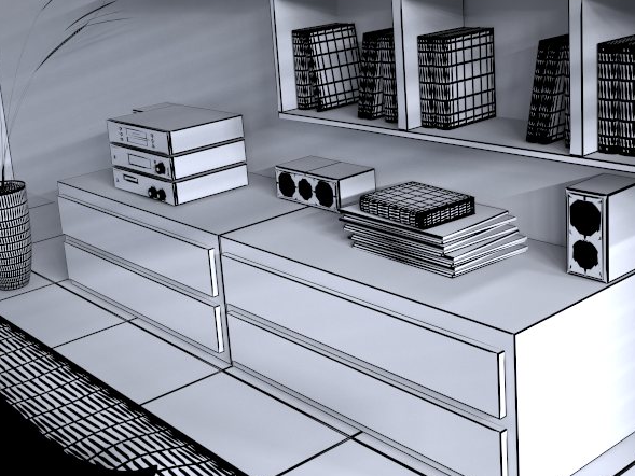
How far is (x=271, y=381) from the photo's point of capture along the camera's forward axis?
300cm

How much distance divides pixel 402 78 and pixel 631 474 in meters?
1.16

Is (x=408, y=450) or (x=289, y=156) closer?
(x=408, y=450)

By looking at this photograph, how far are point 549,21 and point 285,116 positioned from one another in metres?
0.90

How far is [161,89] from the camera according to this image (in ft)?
13.4

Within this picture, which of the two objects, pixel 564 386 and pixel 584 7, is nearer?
pixel 584 7

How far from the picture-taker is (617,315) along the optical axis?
247cm

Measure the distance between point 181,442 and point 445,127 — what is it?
1.31 metres

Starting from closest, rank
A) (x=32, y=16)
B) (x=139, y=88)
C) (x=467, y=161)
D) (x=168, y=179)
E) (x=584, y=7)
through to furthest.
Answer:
1. (x=584, y=7)
2. (x=467, y=161)
3. (x=168, y=179)
4. (x=139, y=88)
5. (x=32, y=16)

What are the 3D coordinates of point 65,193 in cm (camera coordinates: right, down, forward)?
(-102, -18, 380)

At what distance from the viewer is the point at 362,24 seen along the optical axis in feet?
9.98

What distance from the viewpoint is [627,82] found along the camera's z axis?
217 cm

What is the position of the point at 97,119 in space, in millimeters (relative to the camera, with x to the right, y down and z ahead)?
(-1085, -586, 4604)

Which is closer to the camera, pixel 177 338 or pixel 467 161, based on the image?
pixel 467 161

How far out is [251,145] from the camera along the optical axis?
12.1ft

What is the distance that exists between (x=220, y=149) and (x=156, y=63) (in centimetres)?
86

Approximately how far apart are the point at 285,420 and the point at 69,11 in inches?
104

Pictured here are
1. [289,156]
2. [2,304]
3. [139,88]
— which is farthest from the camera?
[139,88]

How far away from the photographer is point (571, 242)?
8.10ft

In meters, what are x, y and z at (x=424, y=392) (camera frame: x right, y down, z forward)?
(0.27, 0.39, 2.48)

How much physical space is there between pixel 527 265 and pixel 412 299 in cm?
38

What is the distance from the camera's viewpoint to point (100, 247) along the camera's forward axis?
11.9 feet

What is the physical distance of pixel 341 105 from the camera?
3.03 m
